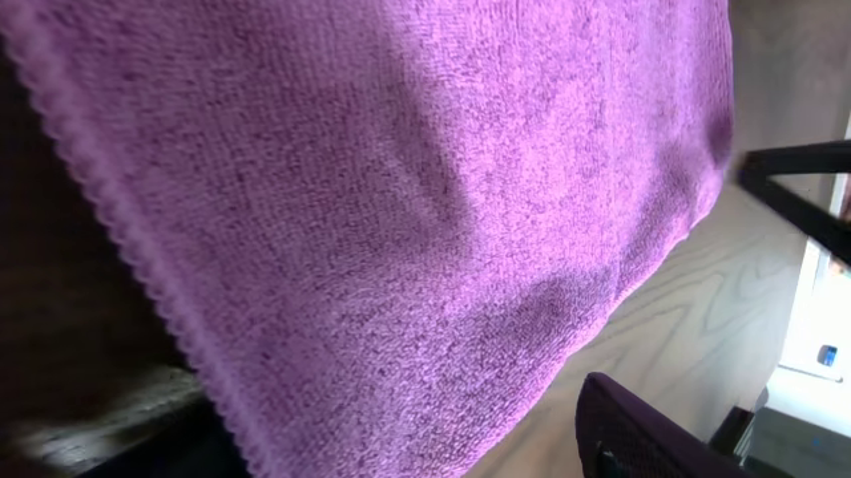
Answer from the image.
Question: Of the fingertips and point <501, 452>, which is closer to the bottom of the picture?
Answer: Point <501, 452> is closer to the bottom edge than the fingertips.

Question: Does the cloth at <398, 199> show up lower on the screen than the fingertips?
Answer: No.

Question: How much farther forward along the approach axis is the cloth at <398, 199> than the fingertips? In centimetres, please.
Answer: It's 2.9 cm.

